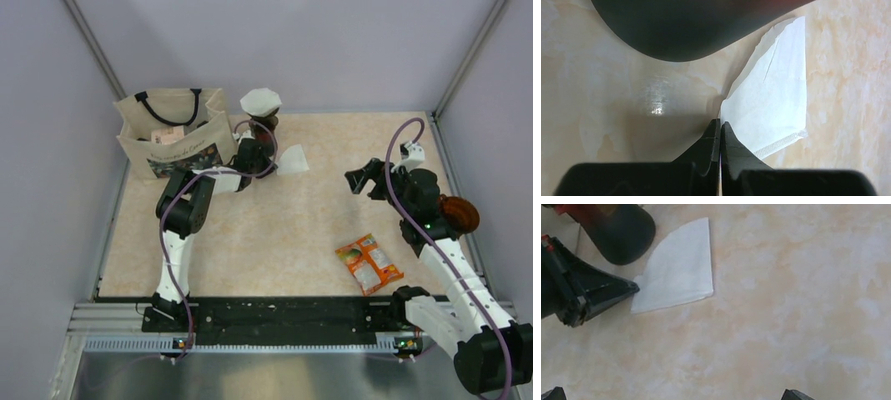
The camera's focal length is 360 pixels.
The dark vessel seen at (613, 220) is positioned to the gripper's left.
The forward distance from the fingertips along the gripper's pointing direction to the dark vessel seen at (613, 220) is 0.34 meters.
